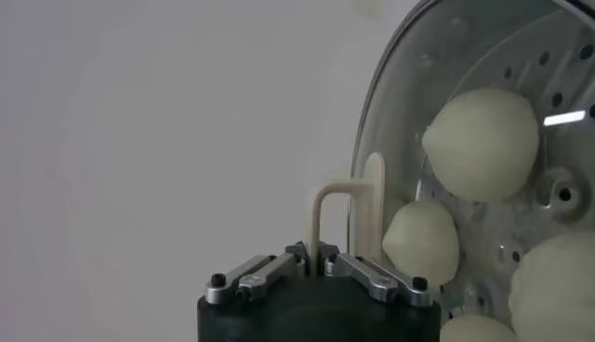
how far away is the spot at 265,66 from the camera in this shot 52.7 centimeters
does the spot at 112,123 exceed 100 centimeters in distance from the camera no
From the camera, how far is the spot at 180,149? 52.7 centimeters
